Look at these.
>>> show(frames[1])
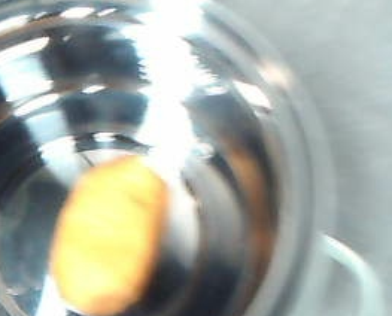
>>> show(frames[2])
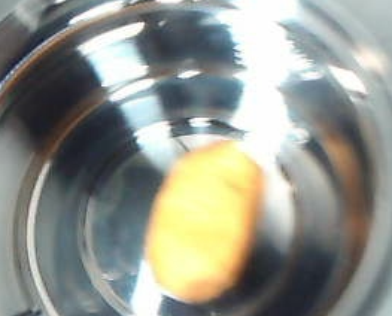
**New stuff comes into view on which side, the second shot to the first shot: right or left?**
right

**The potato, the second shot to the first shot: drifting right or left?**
left

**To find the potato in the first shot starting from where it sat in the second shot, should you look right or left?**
left

